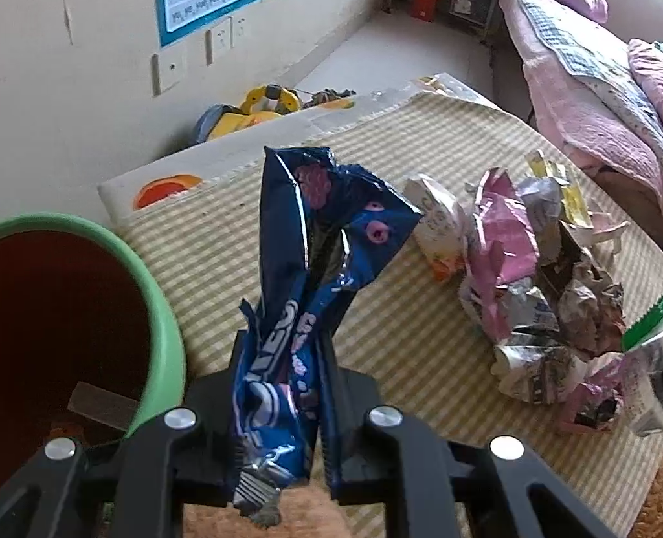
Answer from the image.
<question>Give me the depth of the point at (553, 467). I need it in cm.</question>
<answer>Estimated at 23.5 centimetres.</answer>
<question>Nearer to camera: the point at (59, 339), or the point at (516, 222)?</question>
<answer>I'd say the point at (516, 222).</answer>
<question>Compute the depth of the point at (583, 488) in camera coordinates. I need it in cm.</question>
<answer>Its depth is about 22.7 centimetres.</answer>
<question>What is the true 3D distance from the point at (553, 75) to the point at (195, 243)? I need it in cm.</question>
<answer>Roughly 86.5 centimetres in a straight line.</answer>
